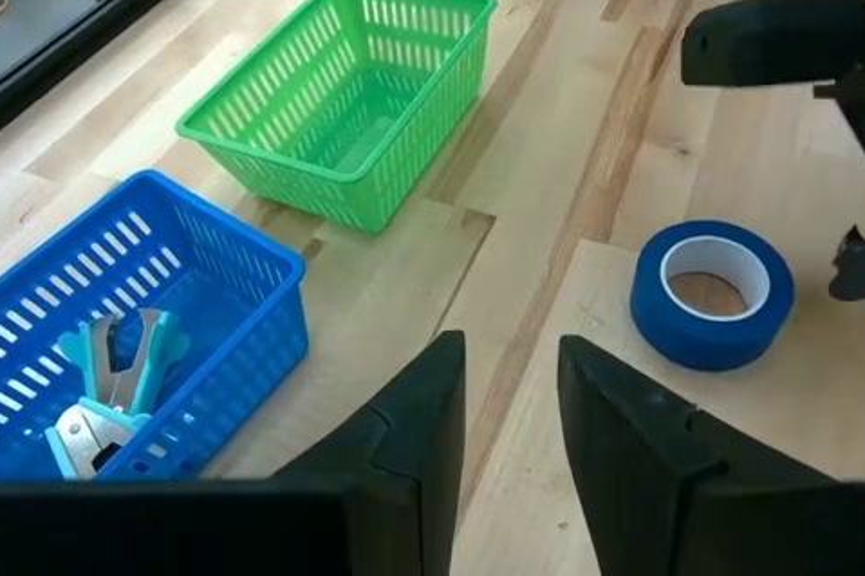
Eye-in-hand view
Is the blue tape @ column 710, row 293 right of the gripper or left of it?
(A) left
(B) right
(B) right
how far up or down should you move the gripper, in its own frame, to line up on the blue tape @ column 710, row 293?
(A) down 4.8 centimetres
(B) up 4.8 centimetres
(A) down 4.8 centimetres
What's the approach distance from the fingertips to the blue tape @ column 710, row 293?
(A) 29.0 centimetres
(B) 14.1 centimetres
(B) 14.1 centimetres
